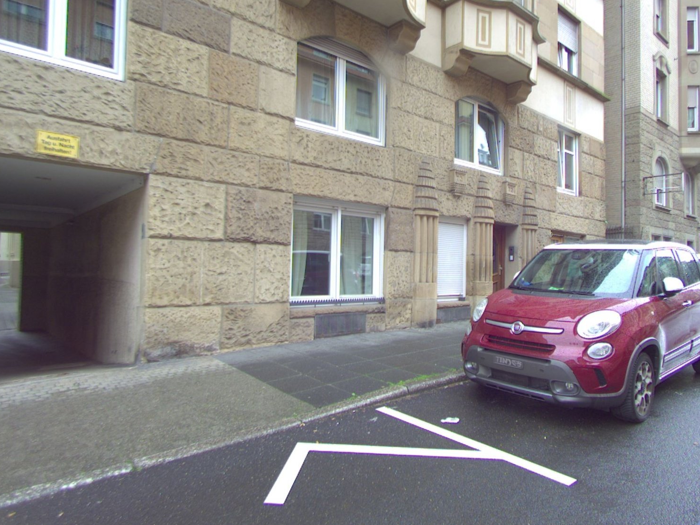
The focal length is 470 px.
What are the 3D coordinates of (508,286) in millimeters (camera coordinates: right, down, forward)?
(1810, 263, 5291)

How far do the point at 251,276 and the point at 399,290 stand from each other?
2941mm

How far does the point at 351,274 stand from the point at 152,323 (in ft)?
12.4

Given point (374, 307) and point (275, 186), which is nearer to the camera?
point (275, 186)

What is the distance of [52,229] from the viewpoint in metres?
12.7

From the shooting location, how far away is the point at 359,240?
29.5 feet

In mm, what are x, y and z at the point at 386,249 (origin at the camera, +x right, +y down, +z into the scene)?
(673, -218, 8530)

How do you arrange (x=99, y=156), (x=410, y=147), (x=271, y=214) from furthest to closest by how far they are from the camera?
(x=410, y=147) > (x=271, y=214) > (x=99, y=156)

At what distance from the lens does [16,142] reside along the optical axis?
5082 mm

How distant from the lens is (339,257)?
26.2ft

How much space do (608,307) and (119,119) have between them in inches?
224

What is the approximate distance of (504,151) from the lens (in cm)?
1099

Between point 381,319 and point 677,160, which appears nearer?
point 381,319

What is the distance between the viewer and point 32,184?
24.0 feet

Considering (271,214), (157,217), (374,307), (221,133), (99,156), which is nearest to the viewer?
(99,156)

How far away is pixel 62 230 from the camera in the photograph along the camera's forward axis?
1136 centimetres

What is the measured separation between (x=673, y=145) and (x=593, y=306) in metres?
18.2

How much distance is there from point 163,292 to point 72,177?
2.18 m

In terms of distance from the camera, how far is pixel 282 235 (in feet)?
23.3

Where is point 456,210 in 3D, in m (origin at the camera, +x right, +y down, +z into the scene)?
(2.22, -1.05, 9.64)

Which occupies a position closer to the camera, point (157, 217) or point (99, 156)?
point (99, 156)

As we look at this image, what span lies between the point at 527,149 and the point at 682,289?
7.45 meters

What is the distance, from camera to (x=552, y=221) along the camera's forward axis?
1214 cm
